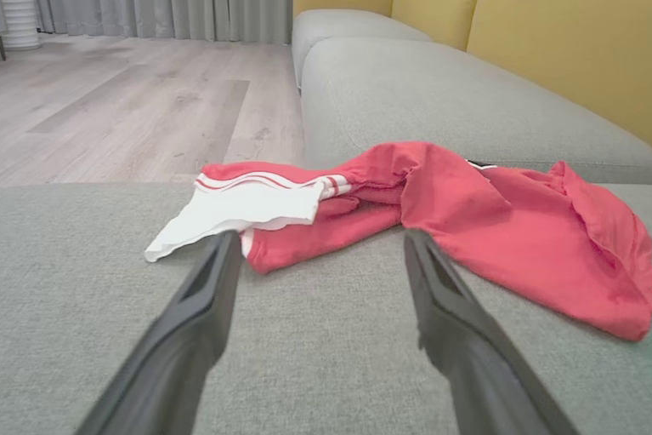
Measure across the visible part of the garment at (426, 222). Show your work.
True span: about 37.1 cm
Edges: (195, 184), (651, 260)
Apparent span = sqrt((651 - 195)^2 + (260 - 184)^2) = 462 px
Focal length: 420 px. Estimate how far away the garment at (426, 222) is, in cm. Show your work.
Depth = focal length * true span / apparent span = 420 * 37.1 / 462 = 33.7 cm
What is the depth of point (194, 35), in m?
3.346
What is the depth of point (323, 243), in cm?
28.9
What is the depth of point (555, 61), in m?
1.026
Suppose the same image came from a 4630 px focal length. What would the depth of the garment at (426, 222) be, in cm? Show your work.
Depth = focal length * true span / apparent span = 4630 * 37.1 / 462 = 371.8 cm
